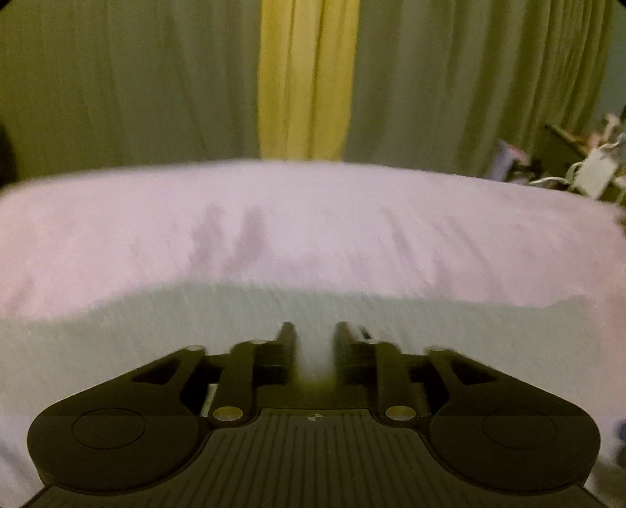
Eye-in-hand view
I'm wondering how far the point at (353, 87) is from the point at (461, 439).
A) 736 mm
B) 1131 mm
B) 1131 mm
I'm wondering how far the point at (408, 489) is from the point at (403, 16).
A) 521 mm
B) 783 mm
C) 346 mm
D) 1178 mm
D) 1178 mm
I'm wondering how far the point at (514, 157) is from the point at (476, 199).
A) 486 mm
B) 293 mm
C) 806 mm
C) 806 mm
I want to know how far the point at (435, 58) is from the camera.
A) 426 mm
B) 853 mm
B) 853 mm
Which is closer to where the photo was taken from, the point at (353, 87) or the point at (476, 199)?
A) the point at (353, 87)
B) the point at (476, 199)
B) the point at (476, 199)
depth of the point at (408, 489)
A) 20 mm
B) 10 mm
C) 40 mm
C) 40 mm
